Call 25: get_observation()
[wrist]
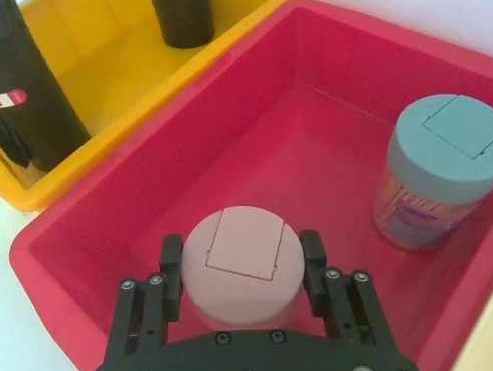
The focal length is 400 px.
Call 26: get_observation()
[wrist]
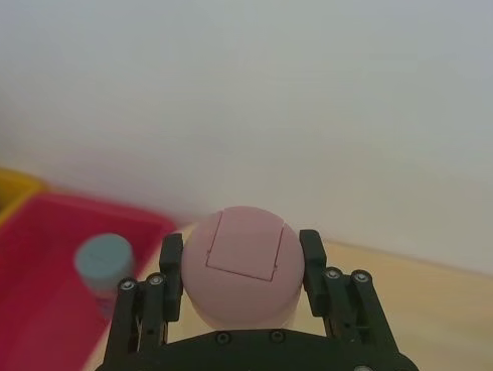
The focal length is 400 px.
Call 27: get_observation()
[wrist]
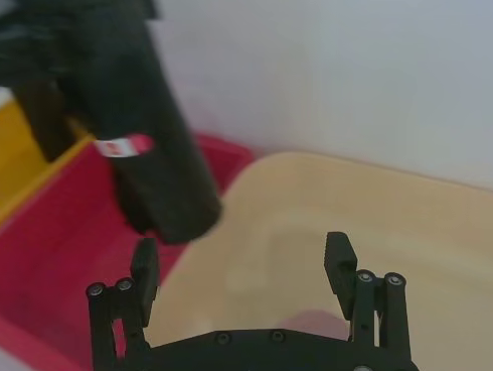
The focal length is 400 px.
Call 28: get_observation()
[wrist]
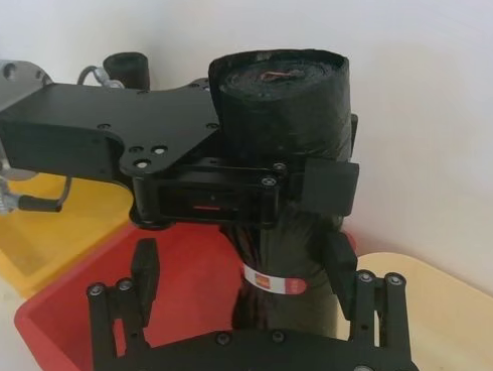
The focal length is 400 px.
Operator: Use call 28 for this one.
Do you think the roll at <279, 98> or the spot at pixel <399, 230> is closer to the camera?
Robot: roll at <279, 98>
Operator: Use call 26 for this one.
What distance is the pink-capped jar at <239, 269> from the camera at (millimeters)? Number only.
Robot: 155
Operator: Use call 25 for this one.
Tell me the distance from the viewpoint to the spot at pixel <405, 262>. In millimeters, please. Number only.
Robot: 230
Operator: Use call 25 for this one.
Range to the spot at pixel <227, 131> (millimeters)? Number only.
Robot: 273
